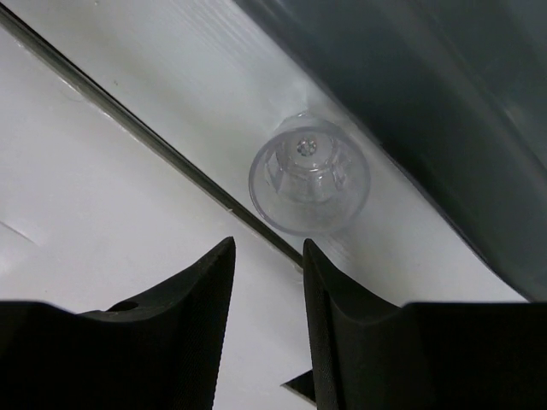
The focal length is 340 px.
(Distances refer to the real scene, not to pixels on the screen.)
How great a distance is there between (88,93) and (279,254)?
0.593ft

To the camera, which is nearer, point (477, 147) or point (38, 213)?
point (477, 147)

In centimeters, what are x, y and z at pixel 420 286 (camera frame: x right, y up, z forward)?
(12.1, -7.3, 28.9)

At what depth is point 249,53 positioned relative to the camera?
20.8 cm

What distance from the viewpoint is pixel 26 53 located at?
8.33 inches

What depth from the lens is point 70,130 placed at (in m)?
0.234

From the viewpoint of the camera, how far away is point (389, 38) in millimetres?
198

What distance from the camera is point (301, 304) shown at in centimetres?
30.1

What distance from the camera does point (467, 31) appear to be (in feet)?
0.637

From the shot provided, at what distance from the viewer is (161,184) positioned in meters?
0.251

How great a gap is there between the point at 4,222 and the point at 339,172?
0.910ft

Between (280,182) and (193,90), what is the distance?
0.087 m

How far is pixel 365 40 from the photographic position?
200 millimetres

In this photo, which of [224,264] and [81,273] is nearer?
[224,264]

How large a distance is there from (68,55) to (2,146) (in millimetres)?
93

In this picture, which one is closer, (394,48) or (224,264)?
(224,264)

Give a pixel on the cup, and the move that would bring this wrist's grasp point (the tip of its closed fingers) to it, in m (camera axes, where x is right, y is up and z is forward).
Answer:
[309,181], offset (0.027, 0.035, 0.098)

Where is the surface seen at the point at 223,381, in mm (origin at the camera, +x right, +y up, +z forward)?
(-63, -194, 362)
